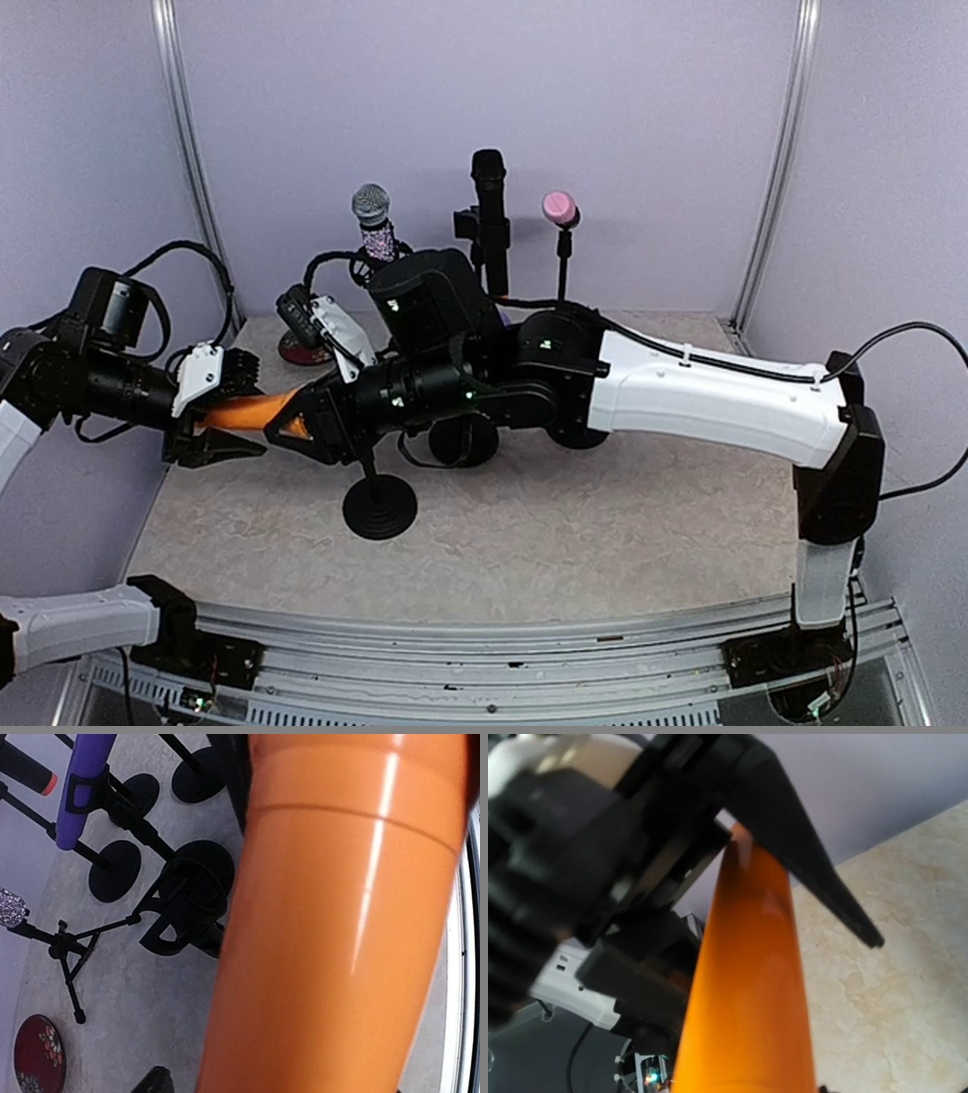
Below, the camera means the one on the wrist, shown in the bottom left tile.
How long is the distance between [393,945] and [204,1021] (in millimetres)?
394

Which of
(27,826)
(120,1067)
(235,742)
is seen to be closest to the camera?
(235,742)

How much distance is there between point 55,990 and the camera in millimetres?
540

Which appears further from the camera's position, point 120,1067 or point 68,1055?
point 68,1055

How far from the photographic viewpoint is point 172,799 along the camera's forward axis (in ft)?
1.855

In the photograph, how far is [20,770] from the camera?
339mm

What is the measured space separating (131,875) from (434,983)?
0.447 m

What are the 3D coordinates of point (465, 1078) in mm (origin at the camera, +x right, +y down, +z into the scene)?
(222, 167, 270)

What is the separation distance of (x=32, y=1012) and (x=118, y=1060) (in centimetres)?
23.6

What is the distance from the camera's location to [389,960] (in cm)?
4.2

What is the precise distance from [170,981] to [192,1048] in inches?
3.70

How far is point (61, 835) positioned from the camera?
1.065 ft

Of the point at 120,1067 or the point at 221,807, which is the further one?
the point at 221,807

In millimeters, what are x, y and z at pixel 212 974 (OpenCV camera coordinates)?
(-34, 74, 426)

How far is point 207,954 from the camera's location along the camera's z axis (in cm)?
43.7

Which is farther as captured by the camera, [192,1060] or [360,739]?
[192,1060]

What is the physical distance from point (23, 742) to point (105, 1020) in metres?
0.562

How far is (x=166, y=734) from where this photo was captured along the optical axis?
456mm

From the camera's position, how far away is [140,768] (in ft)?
2.103

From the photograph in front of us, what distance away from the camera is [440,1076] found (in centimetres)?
28.3

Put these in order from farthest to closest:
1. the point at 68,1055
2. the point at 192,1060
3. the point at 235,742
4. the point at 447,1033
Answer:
1. the point at 68,1055
2. the point at 192,1060
3. the point at 447,1033
4. the point at 235,742

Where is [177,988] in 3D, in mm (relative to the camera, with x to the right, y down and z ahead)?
(-81, 96, 439)

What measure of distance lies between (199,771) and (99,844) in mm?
233
